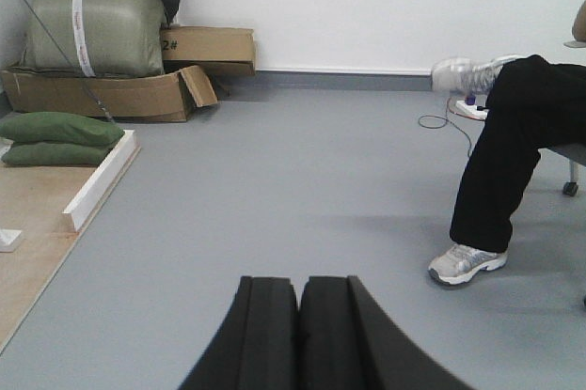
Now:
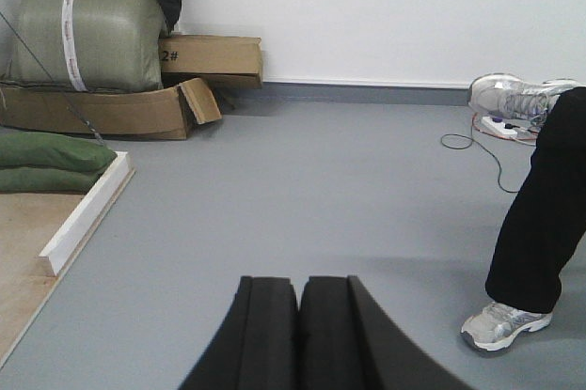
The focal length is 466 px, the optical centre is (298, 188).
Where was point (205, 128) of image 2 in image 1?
[203, 112]
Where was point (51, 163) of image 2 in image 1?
[66, 138]
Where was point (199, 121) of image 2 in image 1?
[198, 104]
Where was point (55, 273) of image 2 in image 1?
[76, 229]
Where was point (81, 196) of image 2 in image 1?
[94, 168]
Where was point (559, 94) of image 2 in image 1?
[502, 65]
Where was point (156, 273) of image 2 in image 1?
[165, 229]
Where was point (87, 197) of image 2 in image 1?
[101, 168]
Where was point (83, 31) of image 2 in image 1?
[91, 21]
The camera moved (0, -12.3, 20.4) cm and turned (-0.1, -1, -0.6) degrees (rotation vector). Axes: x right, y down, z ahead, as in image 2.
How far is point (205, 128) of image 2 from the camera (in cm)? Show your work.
Same point in image 1: (203, 112)
Lens distortion: small
With the camera's turn undone = (203, 112) rotated by (0.1, 1, 0.6) degrees = (212, 110)
Disparity in y = 110 - 128 = -18 px
Pixels from centre = 110 - 188 = -78 px
Depth = (focal length * move down - pixels from centre * move ahead) / disparity = (466 * (-12.3) - (-78) * 20.4) / (-18) = (-5731.8 - (-1591.2)) / (-18) = -4140.6 / (-18) = 230.0 cm
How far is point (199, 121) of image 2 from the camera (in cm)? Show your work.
Same point in image 1: (198, 104)
Lens distortion: small
With the camera's turn undone = (198, 104) rotated by (0.1, 1, 0.6) degrees = (207, 102)
Disparity in y = 102 - 121 = -19 px
Pixels from centre = 102 - 188 = -86 px
Depth = (focal length * move down - pixels from centre * move ahead) / disparity = (466 * (-12.3) - (-86) * 20.4) / (-19) = (-5731.8 - (-1754.4)) / (-19) = -3977.4 / (-19) = 209.3 cm
